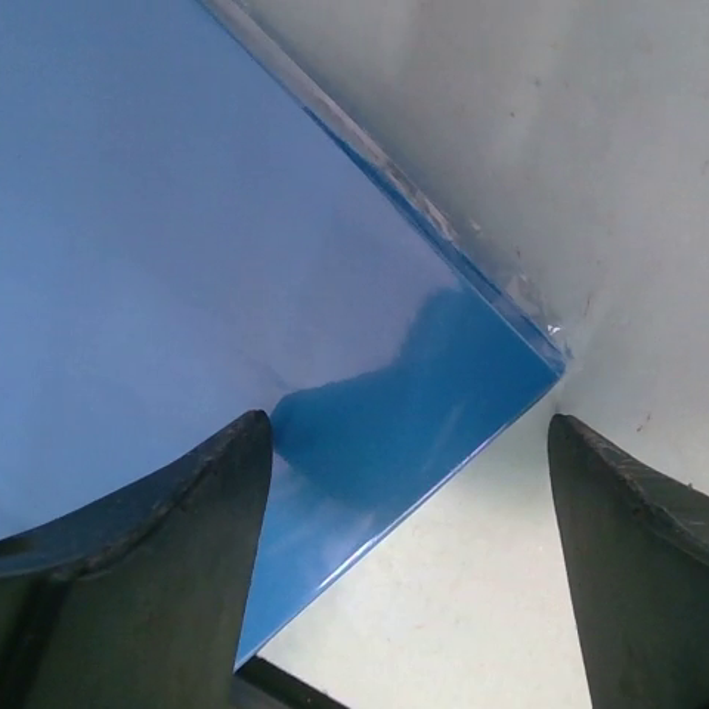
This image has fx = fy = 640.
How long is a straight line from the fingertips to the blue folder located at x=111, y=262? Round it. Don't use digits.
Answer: Nine centimetres.
